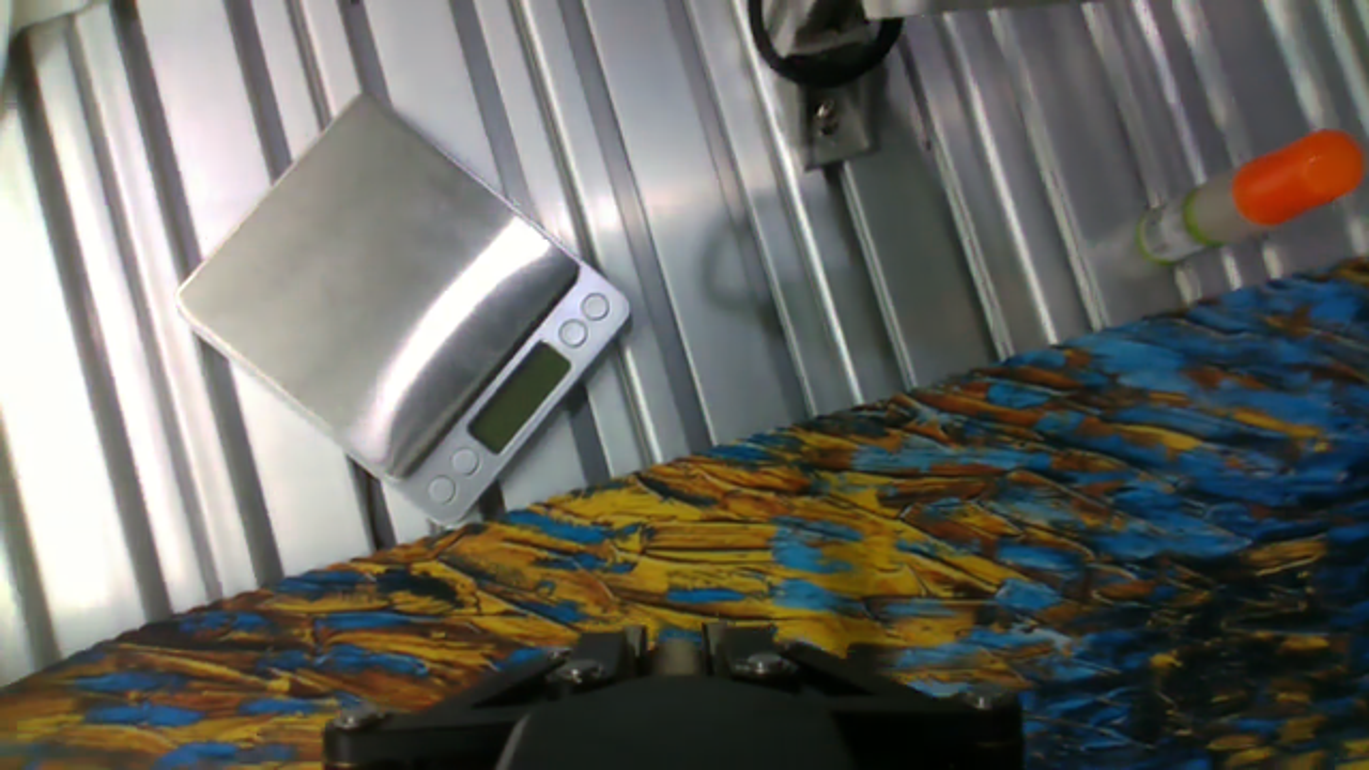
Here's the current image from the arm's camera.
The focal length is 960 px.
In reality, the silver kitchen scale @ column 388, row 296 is 12.1 centimeters wide.
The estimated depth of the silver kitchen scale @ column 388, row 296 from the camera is 33.5 centimeters.
